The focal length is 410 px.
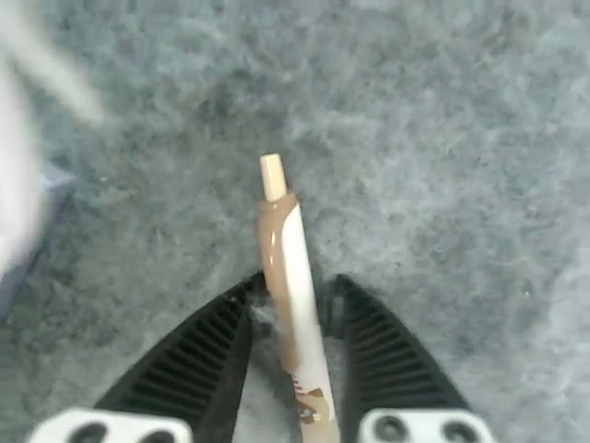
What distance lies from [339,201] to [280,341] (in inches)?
1.65

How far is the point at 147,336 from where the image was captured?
4.67 inches

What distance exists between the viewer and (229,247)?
11.7cm

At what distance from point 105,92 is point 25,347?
0.07 meters

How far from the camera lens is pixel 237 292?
0.372ft

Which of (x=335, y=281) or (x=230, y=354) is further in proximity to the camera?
(x=335, y=281)

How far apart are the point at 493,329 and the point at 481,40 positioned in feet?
0.28

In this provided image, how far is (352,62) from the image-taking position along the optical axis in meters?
0.11

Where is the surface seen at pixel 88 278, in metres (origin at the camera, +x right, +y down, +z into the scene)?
(-0.059, 0.015, 0.115)

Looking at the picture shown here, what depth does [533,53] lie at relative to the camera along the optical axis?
0.385 ft

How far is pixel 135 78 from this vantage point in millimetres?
108

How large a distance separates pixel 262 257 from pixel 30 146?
2.61 inches

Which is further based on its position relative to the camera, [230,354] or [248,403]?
[248,403]

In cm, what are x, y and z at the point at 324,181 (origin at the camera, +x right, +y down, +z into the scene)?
(0.6, -1.2, 11.7)

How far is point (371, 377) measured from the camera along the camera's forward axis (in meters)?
0.09

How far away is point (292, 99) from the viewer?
113 mm

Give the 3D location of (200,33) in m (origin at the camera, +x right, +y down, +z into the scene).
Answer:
(-0.027, -0.049, 0.108)

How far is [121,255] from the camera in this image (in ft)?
0.38

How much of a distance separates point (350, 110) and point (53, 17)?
7.9cm

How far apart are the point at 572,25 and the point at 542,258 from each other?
0.222ft
